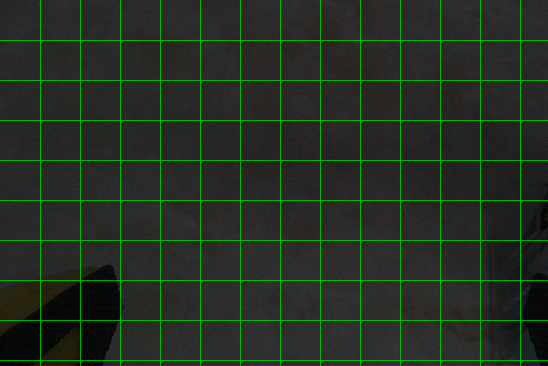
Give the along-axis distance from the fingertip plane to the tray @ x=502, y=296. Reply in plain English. Looks like 155 mm.
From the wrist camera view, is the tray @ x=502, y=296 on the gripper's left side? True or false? false
